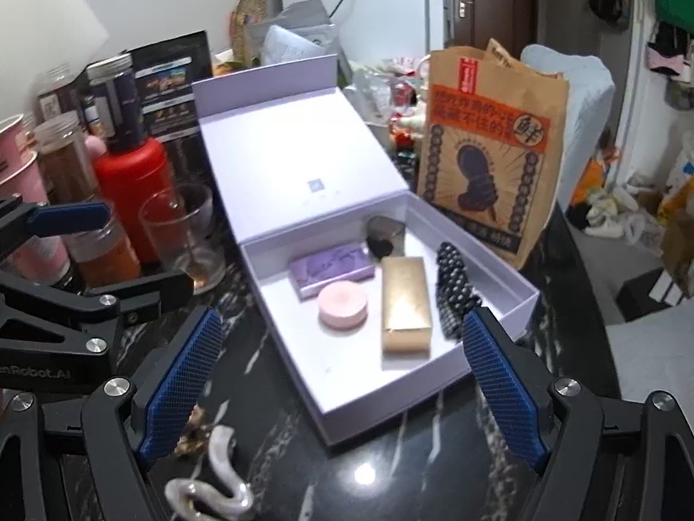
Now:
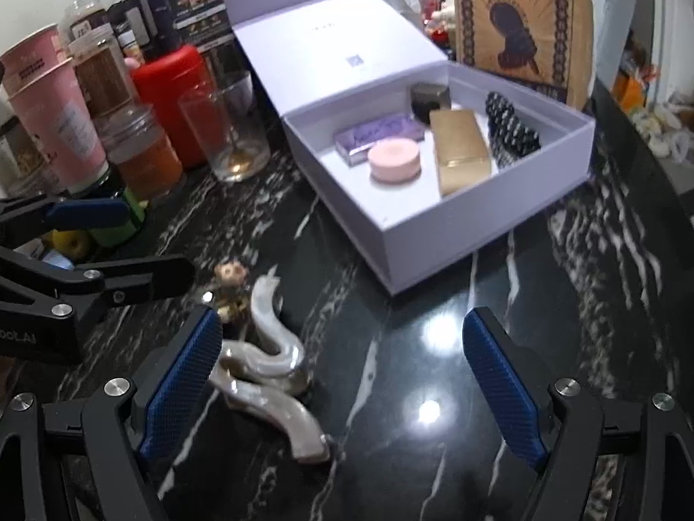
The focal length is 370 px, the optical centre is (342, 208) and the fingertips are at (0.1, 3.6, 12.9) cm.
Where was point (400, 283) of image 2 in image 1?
[336, 437]
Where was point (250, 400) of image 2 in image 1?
out of view
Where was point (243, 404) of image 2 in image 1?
out of view
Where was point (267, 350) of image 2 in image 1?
[223, 492]
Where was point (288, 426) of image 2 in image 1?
out of view
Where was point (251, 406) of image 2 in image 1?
out of view
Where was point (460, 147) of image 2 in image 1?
[405, 310]
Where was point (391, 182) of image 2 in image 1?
[337, 328]
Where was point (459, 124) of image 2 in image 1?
[408, 278]
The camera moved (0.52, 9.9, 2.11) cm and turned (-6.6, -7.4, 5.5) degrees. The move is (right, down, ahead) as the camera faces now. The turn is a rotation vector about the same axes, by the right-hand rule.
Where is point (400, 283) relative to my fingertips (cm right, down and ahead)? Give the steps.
Match in image 1: (336, 437)
Lens distortion: too large to triangulate
Estimated depth ≈ 24.6 cm
Right of the camera = (x − centre x) × depth ÷ focal length = (400 − 342) × 24.6 ÷ 370 = 3.9 cm
Down from the camera = (y − centre y) × depth ÷ focal length = (283 − 208) × 24.6 ÷ 370 = 5.0 cm
Offset = (right, down, depth) − fingertips = (3.9, 5.0, 24.6) − (0.1, 3.6, 12.9) = (3.8, 1.4, 11.7) cm
Is that point where the fingertips would close? no
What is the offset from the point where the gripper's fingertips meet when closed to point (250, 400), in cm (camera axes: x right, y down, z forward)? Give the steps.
Match in image 1: out of view, so can't triangulate
Estimated depth ≈ 17.3 cm
Right of the camera ≈ -4.9 cm
Down from the camera ≈ 10.2 cm
Offset = (right, down, depth) − fingertips = (-4.9, 10.2, 17.3) − (0.1, 3.6, 12.9) = (-5.0, 6.6, 4.4) cm
Is that point where the fingertips would close? no
